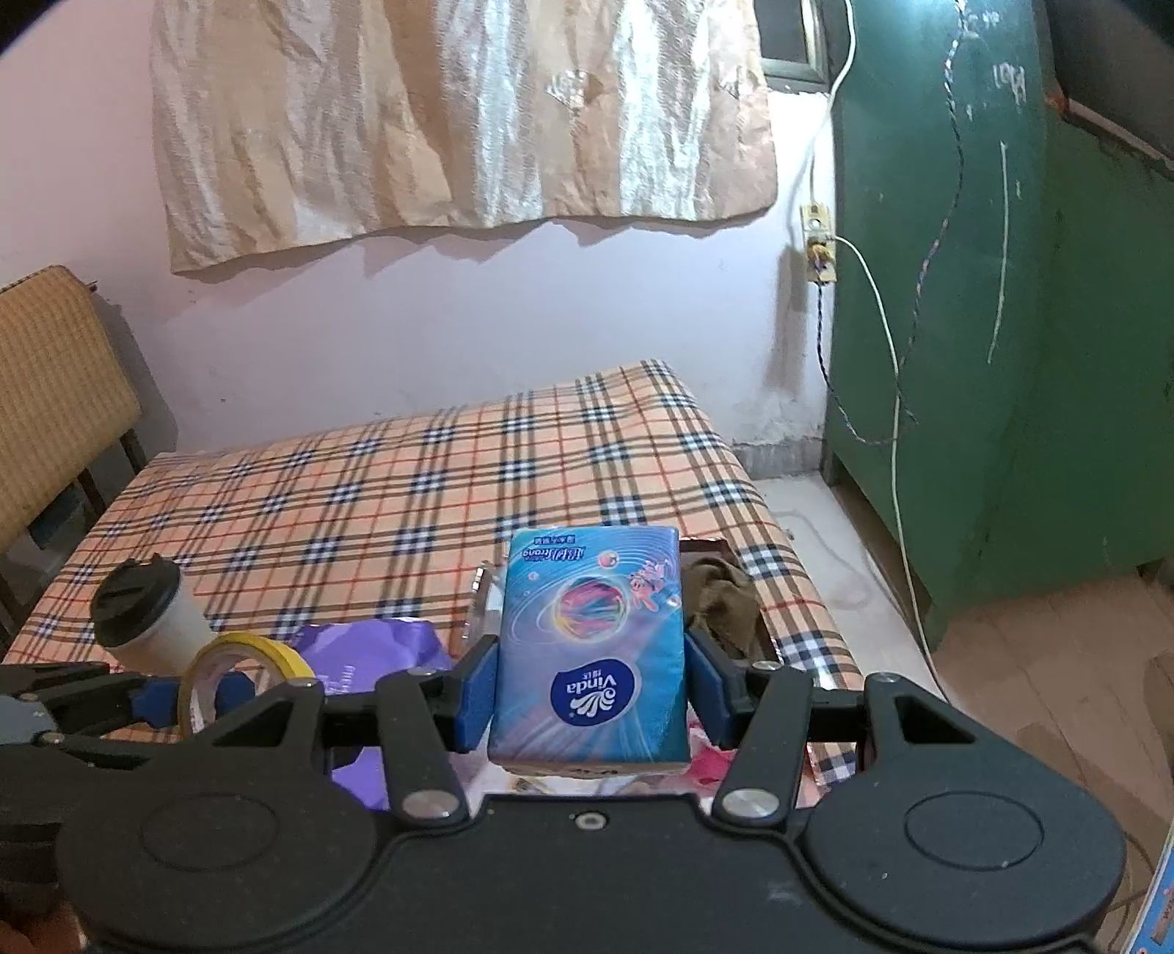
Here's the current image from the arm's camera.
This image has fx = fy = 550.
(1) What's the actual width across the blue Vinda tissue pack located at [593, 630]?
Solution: 4.4 cm.
